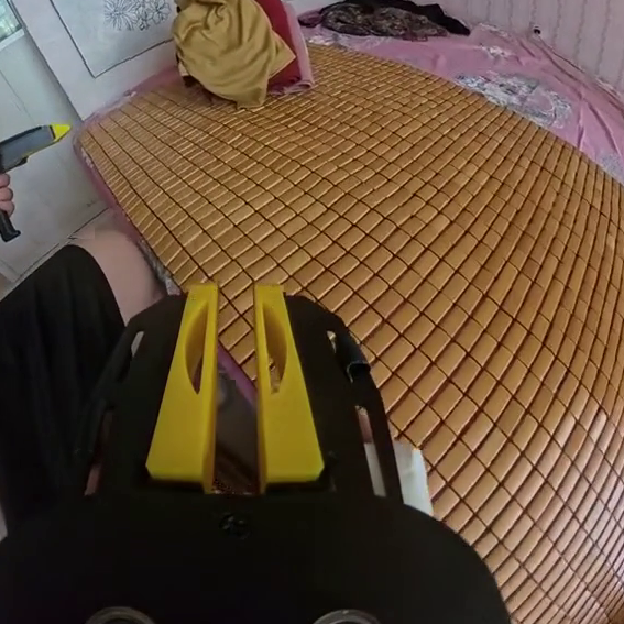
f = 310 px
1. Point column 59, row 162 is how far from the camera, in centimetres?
That's 77.6 cm.
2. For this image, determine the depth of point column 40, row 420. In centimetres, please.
The camera is 18.0 cm from point column 40, row 420.
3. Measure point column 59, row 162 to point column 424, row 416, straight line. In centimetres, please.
Around 128.8 cm, point to point.
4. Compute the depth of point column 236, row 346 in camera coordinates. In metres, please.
Roughly 0.308 m.
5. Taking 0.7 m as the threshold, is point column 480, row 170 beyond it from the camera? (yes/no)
no
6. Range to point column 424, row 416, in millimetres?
Close to 271 mm.
